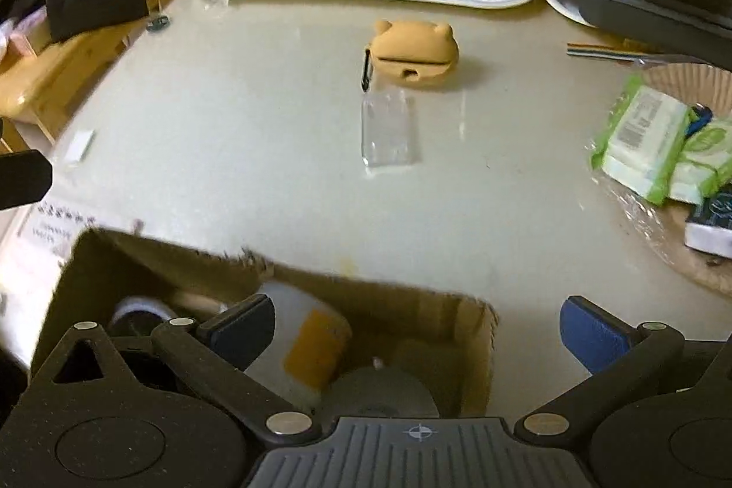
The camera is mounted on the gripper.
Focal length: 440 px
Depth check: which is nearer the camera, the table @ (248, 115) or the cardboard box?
the cardboard box
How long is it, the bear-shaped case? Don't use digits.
three inches
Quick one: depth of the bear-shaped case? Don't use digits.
thirteen inches
